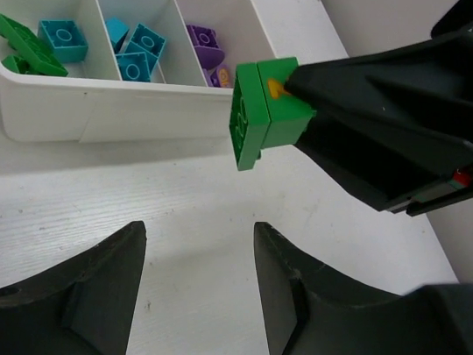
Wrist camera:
If the two objects were actually the same size, which would look bigger in the image, the green lego at (x=269, y=118) or the teal-blue lego at (x=62, y=35)? Answer: The green lego
If arms enter from the left and right edges of the photo and the nearer arm always does the grasp, should the left arm take the teal-blue lego at (x=62, y=35)? Answer: Yes
Would the camera flash's light be stronger by the time it reached the teal-blue lego at (x=62, y=35) than at the green lego at (x=269, y=118)? Answer: No
Which vertical edge of the picture, left or right, is nearest to the teal-blue lego at (x=62, y=35)? Answer: Left
If someone viewed this photo upside down, would the green lego at (x=269, y=118) look lower than the teal-blue lego at (x=62, y=35) to them? Answer: No
